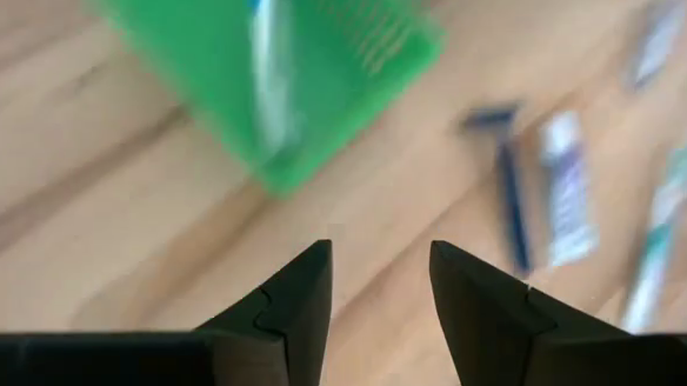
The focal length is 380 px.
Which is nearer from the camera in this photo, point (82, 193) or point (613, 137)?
point (82, 193)

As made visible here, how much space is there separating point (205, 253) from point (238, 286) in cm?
2.5

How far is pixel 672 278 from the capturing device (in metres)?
0.299

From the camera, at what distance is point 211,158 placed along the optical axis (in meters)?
0.211

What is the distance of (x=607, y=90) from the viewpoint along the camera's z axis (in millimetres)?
290

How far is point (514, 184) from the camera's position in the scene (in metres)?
0.263

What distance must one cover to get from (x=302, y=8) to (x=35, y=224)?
7.17 inches

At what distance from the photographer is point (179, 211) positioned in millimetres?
205

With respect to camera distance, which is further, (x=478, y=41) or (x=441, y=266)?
(x=478, y=41)

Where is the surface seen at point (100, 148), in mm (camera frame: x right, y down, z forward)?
(-125, -23, 197)

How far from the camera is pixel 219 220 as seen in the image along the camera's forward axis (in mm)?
210

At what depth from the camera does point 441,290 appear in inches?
3.75

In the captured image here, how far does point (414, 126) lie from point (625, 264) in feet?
0.659

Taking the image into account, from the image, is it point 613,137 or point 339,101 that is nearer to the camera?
point 339,101

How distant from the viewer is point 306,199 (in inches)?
8.81

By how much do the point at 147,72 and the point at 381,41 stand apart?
0.431ft

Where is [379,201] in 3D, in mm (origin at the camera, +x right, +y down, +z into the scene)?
(22, 5, 236)

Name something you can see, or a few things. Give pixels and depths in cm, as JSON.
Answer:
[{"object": "toothbrush", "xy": [265, 61], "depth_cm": 21.9}]
